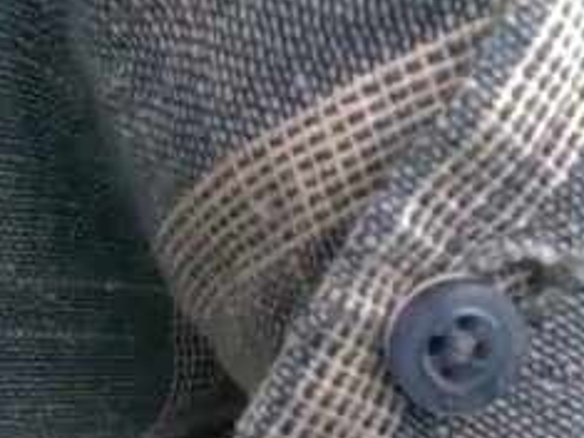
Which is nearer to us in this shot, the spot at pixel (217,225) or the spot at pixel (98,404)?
The spot at pixel (217,225) is closest.
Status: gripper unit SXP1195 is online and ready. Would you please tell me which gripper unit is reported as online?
Unit SXP1195.
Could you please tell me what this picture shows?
It is a close-up of woven blue-grey fabric with pale checked stripes and a round blue-grey button, next to a darker fabric on the left.
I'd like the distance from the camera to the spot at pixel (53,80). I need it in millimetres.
The camera is 81 mm from the spot at pixel (53,80).
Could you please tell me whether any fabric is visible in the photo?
Yes, there is fabric in view.
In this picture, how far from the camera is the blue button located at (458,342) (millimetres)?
It's roughly 64 mm from the lens.
